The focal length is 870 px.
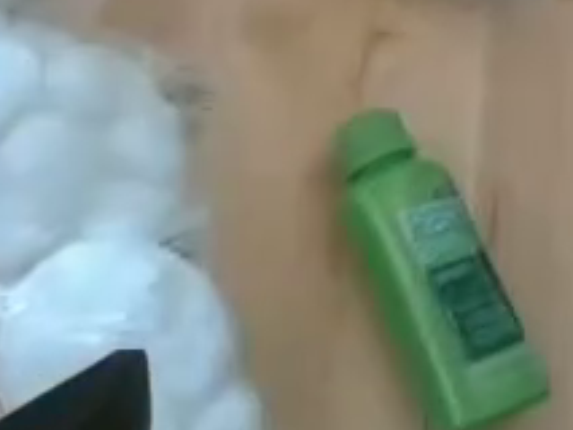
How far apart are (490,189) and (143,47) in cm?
12.5

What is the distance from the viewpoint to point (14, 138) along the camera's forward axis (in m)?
0.227

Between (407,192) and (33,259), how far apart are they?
107 millimetres

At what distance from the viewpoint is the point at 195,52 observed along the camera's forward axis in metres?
0.282

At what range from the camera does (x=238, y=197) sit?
0.267 m

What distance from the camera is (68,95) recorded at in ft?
0.772

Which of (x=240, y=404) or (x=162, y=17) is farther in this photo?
(x=162, y=17)

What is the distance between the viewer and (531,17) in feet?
1.100

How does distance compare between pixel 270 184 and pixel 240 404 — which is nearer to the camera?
pixel 240 404

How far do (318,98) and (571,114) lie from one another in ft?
0.329

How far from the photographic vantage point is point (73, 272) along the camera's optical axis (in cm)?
21.6

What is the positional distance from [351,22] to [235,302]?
114mm

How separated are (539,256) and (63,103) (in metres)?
0.162

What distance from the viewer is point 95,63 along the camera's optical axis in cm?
24.6

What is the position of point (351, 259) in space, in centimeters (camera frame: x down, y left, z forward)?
(1.4, -2.0, 27.0)

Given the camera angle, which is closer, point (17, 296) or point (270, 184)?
point (17, 296)

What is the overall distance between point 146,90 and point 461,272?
104mm

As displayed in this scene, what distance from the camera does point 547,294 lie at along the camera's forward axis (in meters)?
0.288

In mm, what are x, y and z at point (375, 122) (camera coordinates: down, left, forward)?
(-28, -27, 266)

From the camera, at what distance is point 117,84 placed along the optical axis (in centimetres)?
24.6

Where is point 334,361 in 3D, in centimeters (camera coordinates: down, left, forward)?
(4.3, -1.4, 25.5)
